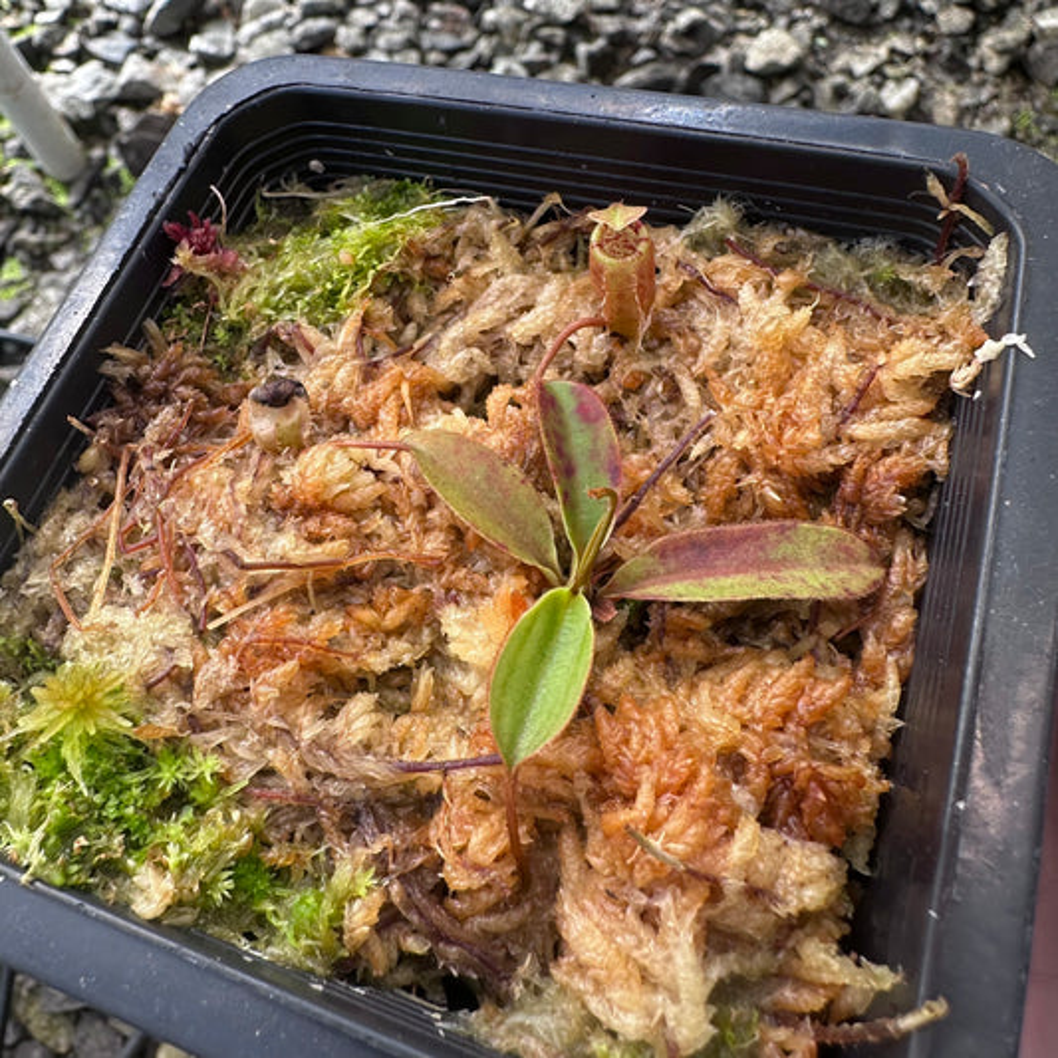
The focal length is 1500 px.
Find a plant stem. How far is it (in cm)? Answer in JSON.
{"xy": [661, 469], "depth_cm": 13.9}
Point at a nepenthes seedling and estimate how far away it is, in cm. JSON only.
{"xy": [596, 517], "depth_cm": 13.7}
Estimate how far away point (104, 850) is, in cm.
13.6
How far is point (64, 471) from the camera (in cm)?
15.7
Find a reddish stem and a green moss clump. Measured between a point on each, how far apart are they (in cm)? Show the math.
Reddish stem: at (562, 342), depth ≈ 15.1 cm
Green moss clump: at (324, 255), depth ≈ 16.4 cm
Gap in the image plane ≈ 2.8 cm
Depth gap = 16.4 - 15.1 = 1.3 cm
Total distance = √(gap in the image plane² + depth gap²) = √(2.8² + 1.3²) = 3.1 cm
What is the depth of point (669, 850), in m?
0.125
